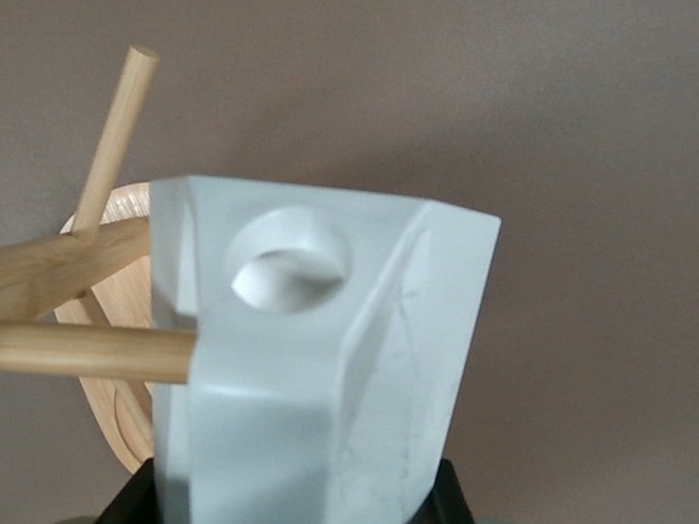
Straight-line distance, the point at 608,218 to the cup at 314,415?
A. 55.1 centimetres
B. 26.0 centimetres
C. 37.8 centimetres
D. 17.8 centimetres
C
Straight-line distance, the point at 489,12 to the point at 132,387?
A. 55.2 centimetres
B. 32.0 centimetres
B
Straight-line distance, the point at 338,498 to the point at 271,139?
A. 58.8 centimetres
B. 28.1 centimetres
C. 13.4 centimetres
B
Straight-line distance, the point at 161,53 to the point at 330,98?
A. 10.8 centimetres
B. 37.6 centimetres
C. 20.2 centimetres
A
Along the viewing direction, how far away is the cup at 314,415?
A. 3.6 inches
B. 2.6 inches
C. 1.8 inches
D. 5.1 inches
A
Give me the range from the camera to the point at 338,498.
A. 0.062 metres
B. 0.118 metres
B
